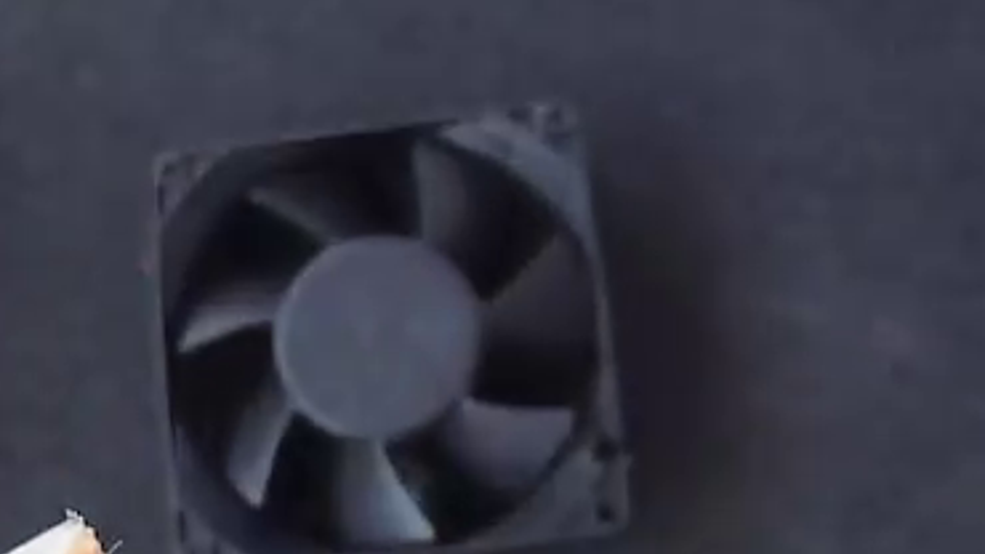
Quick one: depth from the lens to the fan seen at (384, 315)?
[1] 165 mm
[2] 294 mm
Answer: 2
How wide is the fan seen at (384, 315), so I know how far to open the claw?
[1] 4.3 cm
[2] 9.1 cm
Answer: 2
